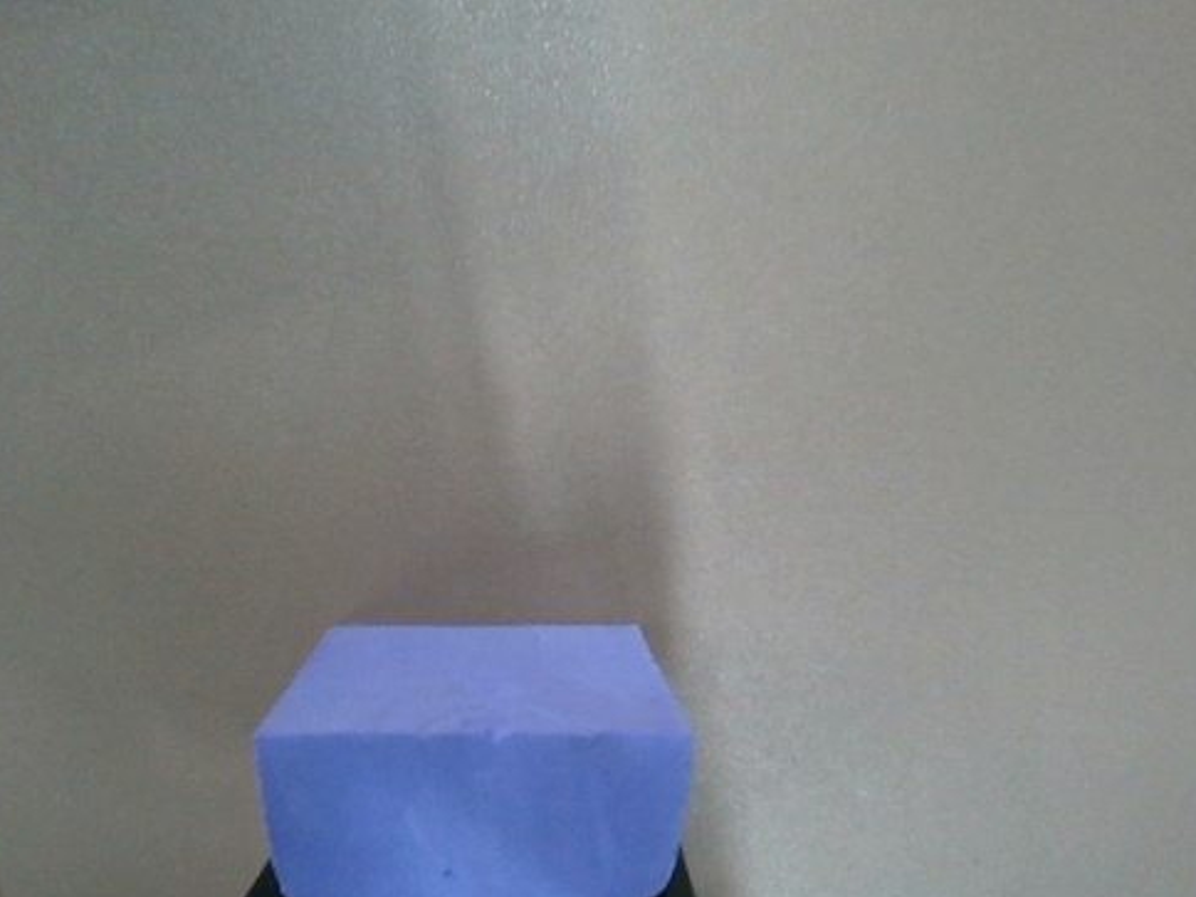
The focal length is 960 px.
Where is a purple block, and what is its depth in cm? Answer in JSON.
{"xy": [478, 787], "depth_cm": 12.8}
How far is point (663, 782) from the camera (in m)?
0.129
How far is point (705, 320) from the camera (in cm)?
18.0
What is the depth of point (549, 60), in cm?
17.1
